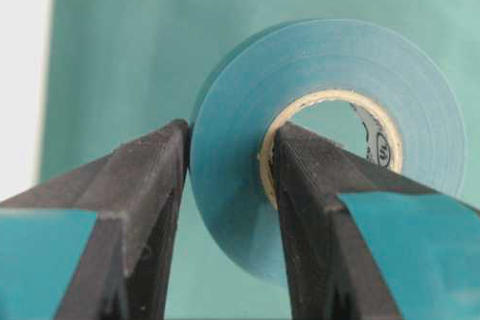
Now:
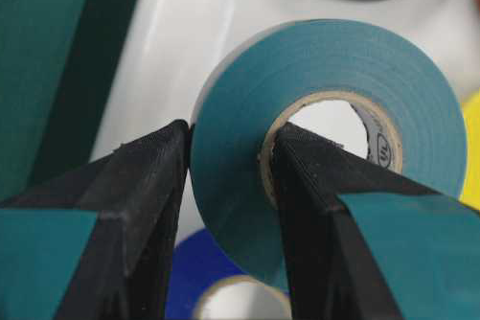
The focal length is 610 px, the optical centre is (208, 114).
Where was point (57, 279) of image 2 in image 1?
on the gripper
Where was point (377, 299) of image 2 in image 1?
on the gripper
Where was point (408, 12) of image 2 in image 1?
out of view
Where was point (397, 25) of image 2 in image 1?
out of view
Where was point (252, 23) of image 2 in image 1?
out of view
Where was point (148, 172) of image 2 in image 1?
on the gripper
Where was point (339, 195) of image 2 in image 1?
on the gripper
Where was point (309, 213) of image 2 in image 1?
on the gripper
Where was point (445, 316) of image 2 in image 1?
on the gripper
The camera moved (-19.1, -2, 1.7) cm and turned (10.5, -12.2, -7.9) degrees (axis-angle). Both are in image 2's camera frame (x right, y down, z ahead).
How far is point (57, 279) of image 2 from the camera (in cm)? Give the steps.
In image 1: it moves with the camera, so can't triangulate
Depth ~ 7.5 cm
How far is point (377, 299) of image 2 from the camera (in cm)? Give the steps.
In image 1: it moves with the camera, so can't triangulate
Depth ~ 7.0 cm
